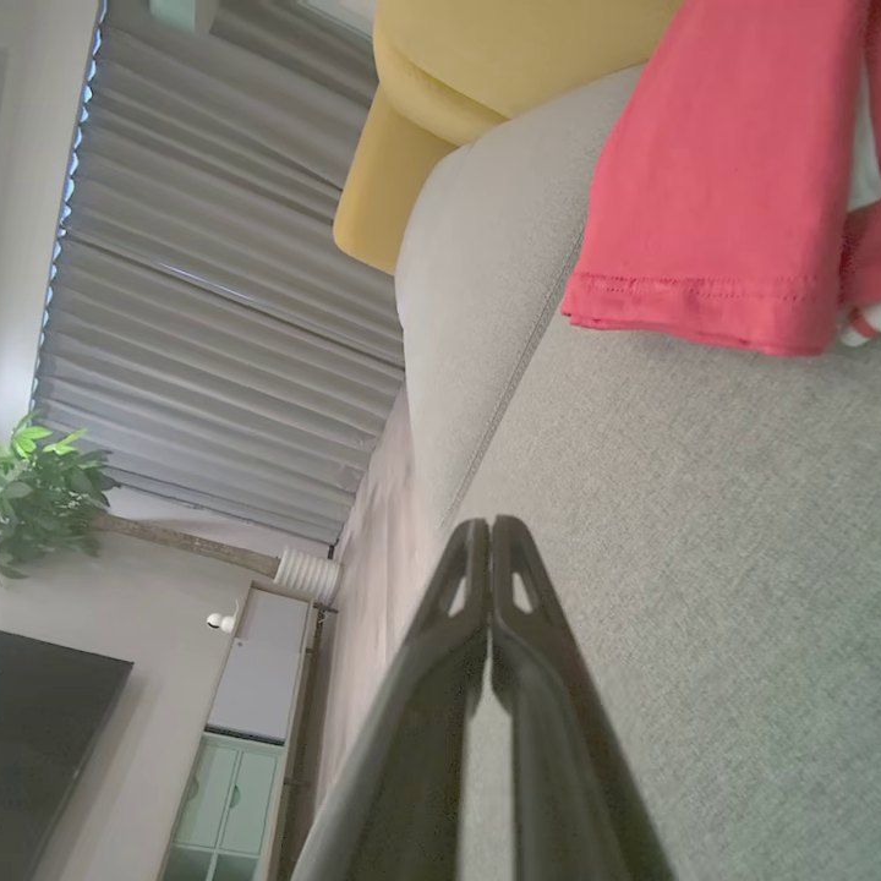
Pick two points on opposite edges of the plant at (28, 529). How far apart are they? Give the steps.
True size: about 71.9 cm
Endpoints: (15, 578), (52, 442)
Size in pixels = sqrt((52 - 15)^2 + (578 - 442)^2) = 141 px
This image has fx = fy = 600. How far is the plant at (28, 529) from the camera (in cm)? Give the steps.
Depth = focal length * true size / size in pixels = 600 * 71.9 / 141 = 306.0 cm
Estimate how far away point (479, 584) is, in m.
0.086
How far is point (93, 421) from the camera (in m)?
3.698
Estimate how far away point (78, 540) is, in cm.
322.4
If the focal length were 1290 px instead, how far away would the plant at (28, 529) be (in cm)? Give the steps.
Depth = focal length * true size / size in pixels = 1290 * 71.9 / 141 = 657.8 cm
